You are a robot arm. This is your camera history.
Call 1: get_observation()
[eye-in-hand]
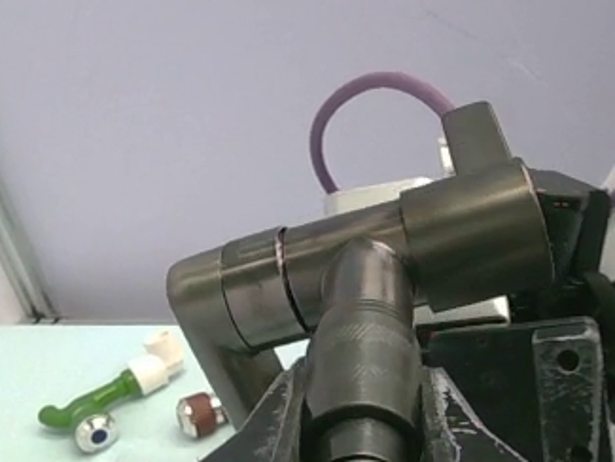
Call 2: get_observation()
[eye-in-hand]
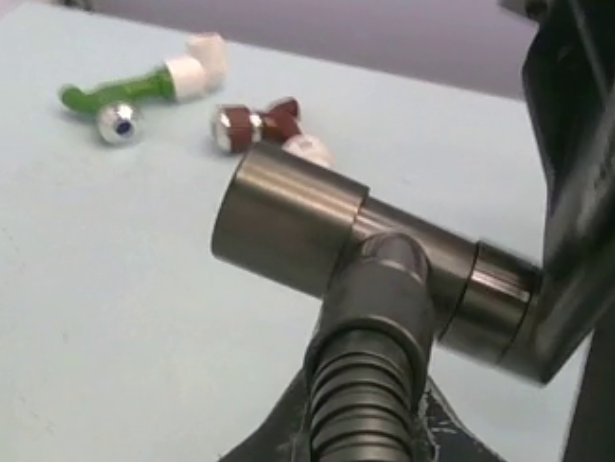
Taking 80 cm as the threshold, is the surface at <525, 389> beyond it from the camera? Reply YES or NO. NO
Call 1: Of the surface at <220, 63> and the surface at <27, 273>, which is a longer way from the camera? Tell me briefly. That's the surface at <27, 273>.
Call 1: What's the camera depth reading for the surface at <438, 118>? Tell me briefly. 75.8 cm.
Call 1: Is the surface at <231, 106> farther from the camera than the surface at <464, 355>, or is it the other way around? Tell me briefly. The surface at <231, 106> is further away.
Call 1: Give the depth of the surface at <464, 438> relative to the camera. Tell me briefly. Somewhere near 10.0 cm.
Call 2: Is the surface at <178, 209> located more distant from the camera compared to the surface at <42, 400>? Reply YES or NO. YES
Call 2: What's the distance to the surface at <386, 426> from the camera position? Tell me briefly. It's roughly 11.5 cm from the lens.
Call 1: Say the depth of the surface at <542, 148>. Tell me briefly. Roughly 73.4 cm.
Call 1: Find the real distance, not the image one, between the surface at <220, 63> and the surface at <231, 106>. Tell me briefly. That's roughly 4.7 cm.
